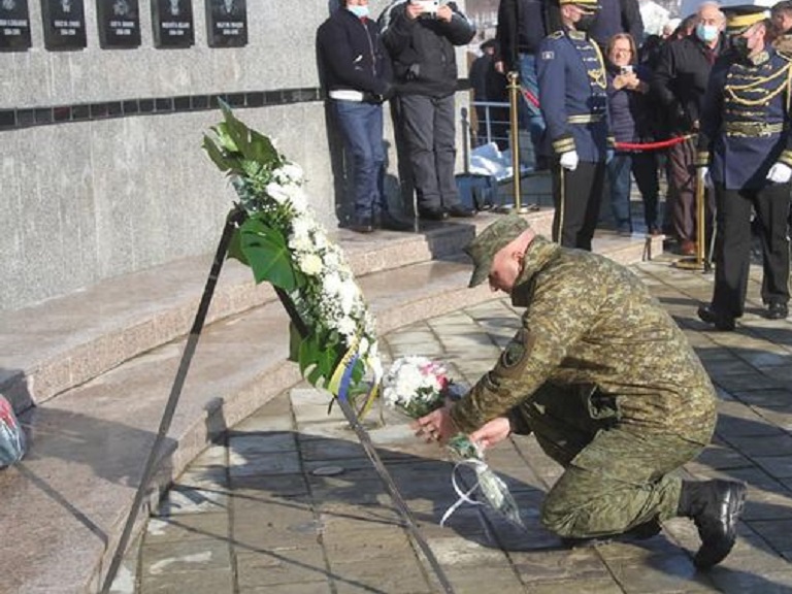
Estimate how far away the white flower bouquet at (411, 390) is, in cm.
579.3
